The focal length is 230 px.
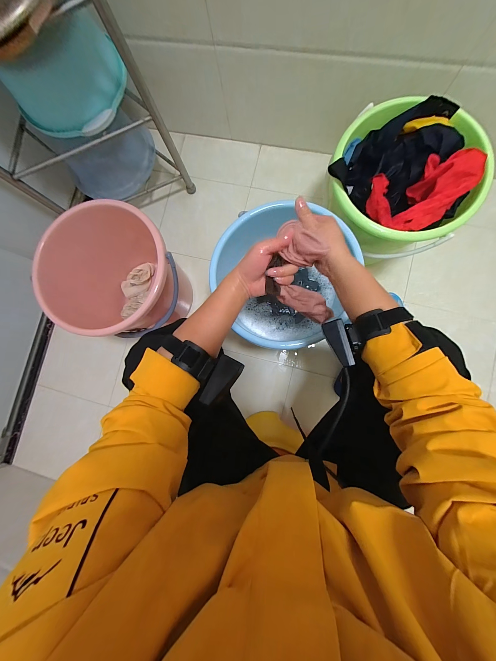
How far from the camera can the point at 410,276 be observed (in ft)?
2.447

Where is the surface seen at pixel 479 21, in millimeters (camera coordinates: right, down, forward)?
(444, -593, 435)

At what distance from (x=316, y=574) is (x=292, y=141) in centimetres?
107.1

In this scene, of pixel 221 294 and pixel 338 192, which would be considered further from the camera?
pixel 338 192

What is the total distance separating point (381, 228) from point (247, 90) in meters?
0.607

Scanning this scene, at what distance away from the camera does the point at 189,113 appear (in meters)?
0.765

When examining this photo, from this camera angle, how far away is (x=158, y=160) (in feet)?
2.777

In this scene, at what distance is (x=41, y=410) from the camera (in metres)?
0.896

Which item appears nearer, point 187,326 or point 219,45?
point 187,326

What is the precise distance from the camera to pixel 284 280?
333 mm

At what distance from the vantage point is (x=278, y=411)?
0.758 m

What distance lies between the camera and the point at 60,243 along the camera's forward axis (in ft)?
1.895

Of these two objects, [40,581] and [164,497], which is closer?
[40,581]

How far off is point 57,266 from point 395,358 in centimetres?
75.9

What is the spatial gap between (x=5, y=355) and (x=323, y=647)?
123.0 centimetres

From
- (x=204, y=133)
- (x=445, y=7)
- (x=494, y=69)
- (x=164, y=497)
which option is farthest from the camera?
(x=204, y=133)

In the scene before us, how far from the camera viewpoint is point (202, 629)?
5.26 inches

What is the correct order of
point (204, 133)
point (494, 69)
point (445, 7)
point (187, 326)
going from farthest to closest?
point (204, 133), point (494, 69), point (445, 7), point (187, 326)

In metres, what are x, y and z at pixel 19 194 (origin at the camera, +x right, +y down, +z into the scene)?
(-0.672, -0.400, 0.667)

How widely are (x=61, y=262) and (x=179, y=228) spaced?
1.357 feet

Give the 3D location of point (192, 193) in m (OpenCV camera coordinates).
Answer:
(-0.210, -0.520, 0.857)

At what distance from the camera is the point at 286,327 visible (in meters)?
0.606

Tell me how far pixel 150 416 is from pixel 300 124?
960 mm
